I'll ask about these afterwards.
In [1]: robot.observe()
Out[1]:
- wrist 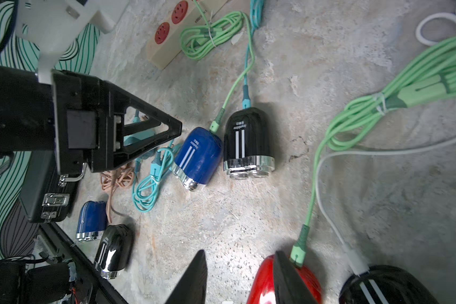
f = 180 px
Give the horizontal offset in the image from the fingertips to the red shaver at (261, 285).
0.020m right
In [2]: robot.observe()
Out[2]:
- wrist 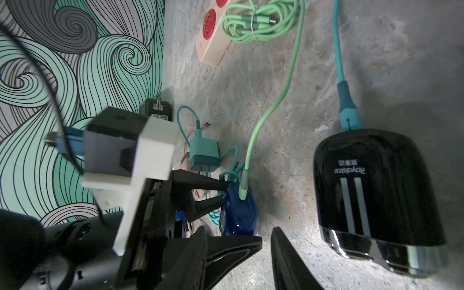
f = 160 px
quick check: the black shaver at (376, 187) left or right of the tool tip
right
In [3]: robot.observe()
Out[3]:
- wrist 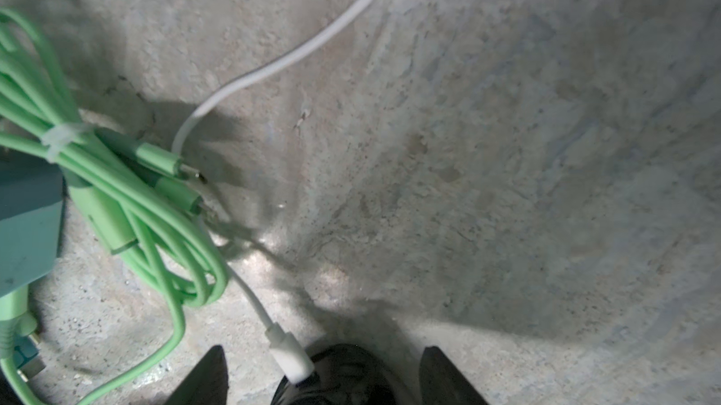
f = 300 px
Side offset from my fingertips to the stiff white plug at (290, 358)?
0.011m left
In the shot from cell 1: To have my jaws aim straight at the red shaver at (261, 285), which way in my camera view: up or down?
down
